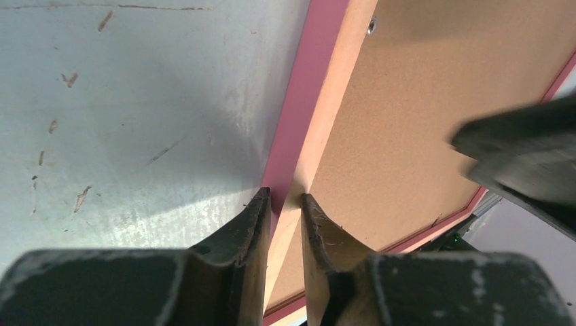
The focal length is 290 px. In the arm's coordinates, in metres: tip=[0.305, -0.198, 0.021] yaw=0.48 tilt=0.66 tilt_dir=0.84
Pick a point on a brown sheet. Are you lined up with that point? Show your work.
Brown sheet: pixel (460, 59)
Spot straight below the gripper: (286, 198)
Offset right in the image ≈ 0.155 m
Offset up in the image ≈ 0.039 m
Image right, in the arm's axes = (cos(yaw), sin(yaw)) = (cos(0.48), sin(0.48)) = (0.887, 0.462)
Image up, in the arm's axes = (-sin(yaw), cos(yaw)) = (-0.462, 0.887)
Move = offset right × image right + offset up × image up = 0.155 × (0.887, 0.462) + 0.039 × (-0.462, 0.887) = (0.119, 0.106) m
New position = tip + move = (0.305, -0.198) + (0.119, 0.106) = (0.424, -0.092) m
Length of the move = √(0.119² + 0.106²) = 0.159 m
Lined up (within 0.02 m)? 0.159 ≥ 0.02, so no
